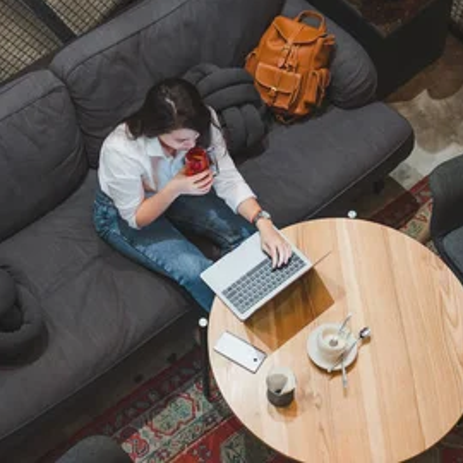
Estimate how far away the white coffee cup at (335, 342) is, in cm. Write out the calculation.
Edges: (333, 324), (333, 362)
True size ≈ 11.6 cm
Apparent size = 362 - 324 = 38 px
Focal length ≈ 1120 px
Depth = focal length * true size / apparent size = 1120 * 11.6 / 38 = 341.9 cm
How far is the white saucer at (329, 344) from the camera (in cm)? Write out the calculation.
Edges: (306, 347), (359, 347)
True size ≈ 16.5 cm
Apparent size = 359 - 306 = 53 px
Depth = focal length * true size / apparent size = 1120 * 16.5 / 53 = 348.7 cm
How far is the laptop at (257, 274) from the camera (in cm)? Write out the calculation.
Edges: (223, 303), (294, 246)
True size ≈ 29.3 cm
Apparent size = sqrt((294 - 223)^2 + (303 - 246)^2) = 91 px
Depth = focal length * true size / apparent size = 1120 * 29.3 / 91 = 360.6 cm
